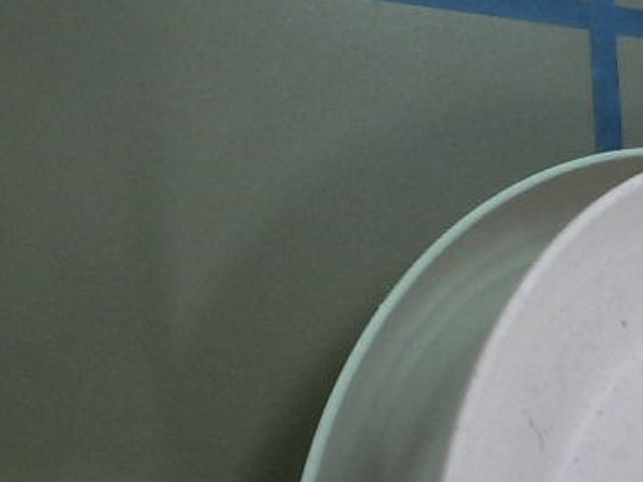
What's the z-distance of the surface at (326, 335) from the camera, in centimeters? 22.2 cm
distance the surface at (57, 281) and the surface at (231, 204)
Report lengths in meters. 0.046 m
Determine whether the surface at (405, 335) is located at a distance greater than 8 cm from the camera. Yes
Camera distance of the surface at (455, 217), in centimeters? 23.6 cm
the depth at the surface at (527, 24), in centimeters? 25.1 cm
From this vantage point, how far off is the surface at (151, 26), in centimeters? 22.2 cm
